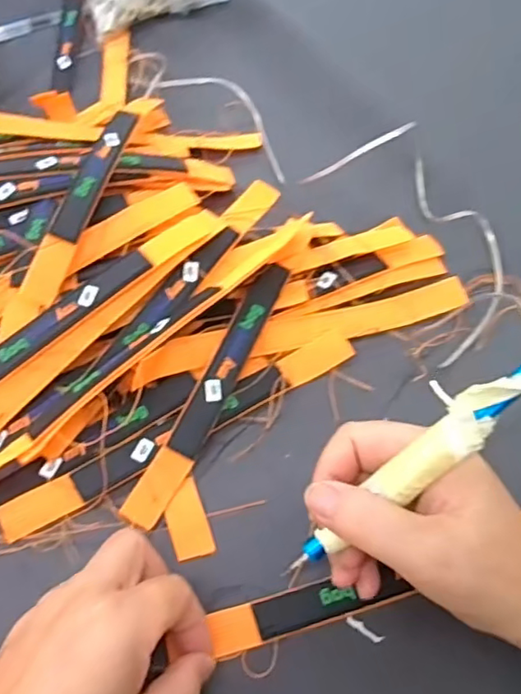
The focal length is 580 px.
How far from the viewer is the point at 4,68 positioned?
50.5 cm

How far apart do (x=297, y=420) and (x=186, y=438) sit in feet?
0.22

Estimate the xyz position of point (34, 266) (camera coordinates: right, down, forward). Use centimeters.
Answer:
(-13.7, -4.8, 34.5)

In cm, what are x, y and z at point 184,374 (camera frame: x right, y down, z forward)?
(-4.7, 1.7, 34.9)

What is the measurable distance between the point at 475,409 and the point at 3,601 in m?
0.24

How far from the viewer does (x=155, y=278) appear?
1.149 feet

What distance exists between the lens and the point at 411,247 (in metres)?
0.41

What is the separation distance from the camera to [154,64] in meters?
0.50

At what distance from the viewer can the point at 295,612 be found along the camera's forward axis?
0.28m

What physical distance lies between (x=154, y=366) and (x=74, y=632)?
167mm

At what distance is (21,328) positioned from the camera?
0.34m

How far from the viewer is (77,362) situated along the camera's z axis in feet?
1.11

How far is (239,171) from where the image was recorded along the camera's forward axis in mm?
447

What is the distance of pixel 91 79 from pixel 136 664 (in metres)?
0.46

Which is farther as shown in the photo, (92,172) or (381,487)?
(92,172)

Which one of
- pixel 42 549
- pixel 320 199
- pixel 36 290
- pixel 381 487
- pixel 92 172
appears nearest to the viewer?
pixel 381 487

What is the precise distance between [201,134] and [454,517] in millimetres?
346

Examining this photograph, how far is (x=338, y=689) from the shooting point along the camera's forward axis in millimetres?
278

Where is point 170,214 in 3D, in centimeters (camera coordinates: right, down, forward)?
(-6.2, -8.8, 39.8)

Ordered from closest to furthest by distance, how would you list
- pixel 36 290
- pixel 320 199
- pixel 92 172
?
pixel 36 290, pixel 92 172, pixel 320 199

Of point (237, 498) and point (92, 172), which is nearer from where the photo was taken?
point (237, 498)

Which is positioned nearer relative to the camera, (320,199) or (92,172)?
(92,172)

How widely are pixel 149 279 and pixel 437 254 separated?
0.638 ft
